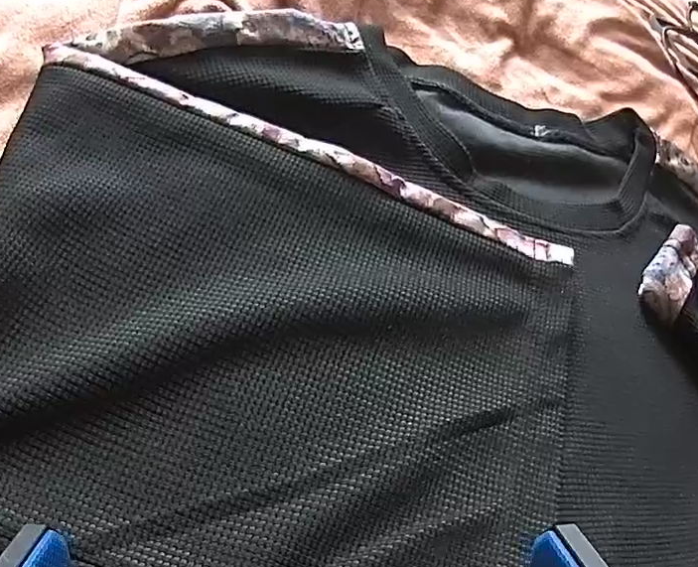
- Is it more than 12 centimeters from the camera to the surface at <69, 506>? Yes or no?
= Yes.
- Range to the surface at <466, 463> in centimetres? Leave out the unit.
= 20.5
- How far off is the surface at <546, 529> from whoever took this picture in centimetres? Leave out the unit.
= 20.0
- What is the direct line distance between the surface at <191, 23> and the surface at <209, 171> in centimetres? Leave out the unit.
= 8.6
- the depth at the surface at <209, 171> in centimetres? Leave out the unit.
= 23.4
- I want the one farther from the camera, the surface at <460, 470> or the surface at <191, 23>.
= surface at <191, 23>
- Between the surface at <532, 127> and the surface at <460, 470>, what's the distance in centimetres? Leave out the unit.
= 21.7
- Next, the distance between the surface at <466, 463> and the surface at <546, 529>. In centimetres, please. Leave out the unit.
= 4.0
